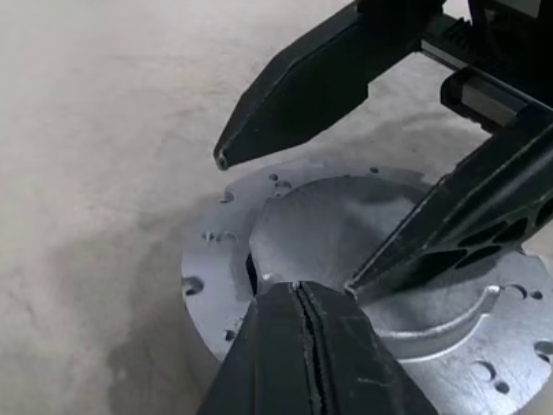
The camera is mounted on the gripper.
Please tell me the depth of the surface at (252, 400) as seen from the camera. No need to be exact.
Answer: Maybe 6 centimetres.
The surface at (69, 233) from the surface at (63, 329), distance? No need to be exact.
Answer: ~4 centimetres
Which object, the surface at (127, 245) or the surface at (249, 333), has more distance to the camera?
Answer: I think the surface at (127, 245).
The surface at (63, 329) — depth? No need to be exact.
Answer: Its depth is about 14 centimetres.
